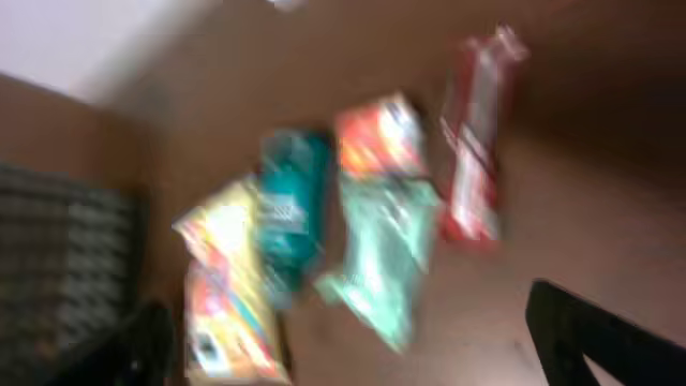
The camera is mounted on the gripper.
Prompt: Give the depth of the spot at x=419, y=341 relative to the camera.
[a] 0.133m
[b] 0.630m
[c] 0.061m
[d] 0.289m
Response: [d] 0.289m

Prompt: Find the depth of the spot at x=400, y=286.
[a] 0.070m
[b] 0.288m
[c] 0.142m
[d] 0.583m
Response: [b] 0.288m

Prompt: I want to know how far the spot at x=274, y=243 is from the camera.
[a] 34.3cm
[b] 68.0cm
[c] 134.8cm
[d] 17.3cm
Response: [a] 34.3cm

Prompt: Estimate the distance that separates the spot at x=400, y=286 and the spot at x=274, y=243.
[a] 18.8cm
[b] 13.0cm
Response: [b] 13.0cm

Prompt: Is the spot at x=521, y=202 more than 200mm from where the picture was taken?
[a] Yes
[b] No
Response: [a] Yes

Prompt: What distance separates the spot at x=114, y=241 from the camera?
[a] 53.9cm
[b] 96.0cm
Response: [a] 53.9cm

